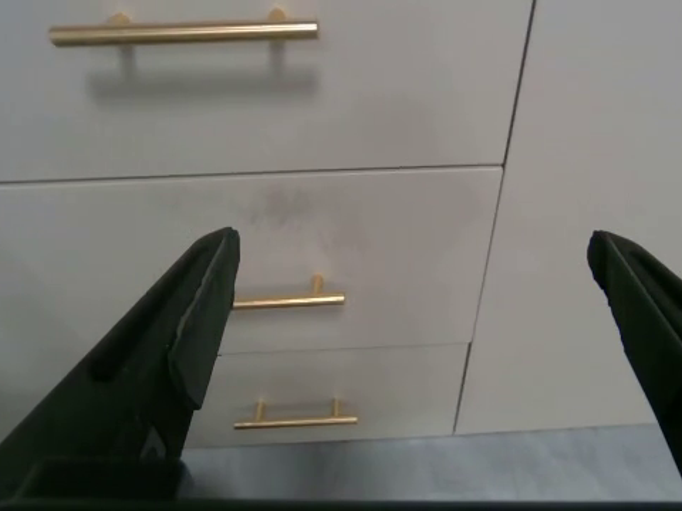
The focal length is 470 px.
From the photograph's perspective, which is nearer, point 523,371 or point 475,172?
point 475,172

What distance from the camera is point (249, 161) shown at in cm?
35.1

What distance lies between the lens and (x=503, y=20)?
27.8 cm

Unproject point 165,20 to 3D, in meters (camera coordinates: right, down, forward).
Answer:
(-0.102, -0.138, 0.279)

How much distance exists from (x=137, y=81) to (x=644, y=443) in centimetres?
82.6

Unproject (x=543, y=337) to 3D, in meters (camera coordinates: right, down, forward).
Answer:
(0.243, 0.098, 0.534)

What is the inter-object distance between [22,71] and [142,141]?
0.075 meters

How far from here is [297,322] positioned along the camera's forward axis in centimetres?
49.5

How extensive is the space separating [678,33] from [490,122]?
0.131m

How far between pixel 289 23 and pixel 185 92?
0.303ft

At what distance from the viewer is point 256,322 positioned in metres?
0.492

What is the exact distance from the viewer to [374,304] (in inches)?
18.76

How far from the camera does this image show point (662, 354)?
87 mm

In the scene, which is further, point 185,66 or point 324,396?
point 324,396

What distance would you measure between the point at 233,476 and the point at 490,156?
635 millimetres

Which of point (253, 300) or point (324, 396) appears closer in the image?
point (253, 300)

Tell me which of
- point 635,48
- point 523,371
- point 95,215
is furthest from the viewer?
point 523,371

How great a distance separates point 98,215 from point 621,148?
41.9cm

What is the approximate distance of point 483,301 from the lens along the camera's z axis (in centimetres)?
48.1

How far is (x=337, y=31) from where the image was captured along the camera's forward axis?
28.4 centimetres

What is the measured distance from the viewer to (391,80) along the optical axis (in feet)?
1.009

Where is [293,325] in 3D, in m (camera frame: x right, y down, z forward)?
(-0.049, 0.074, 0.497)

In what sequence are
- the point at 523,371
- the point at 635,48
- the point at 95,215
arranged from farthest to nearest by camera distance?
1. the point at 523,371
2. the point at 95,215
3. the point at 635,48
